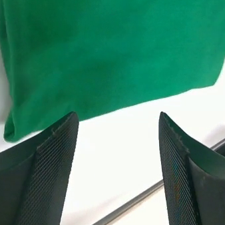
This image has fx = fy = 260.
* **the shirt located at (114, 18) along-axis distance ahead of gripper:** 66 mm.
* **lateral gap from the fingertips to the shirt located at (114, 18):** 3 mm to the left.
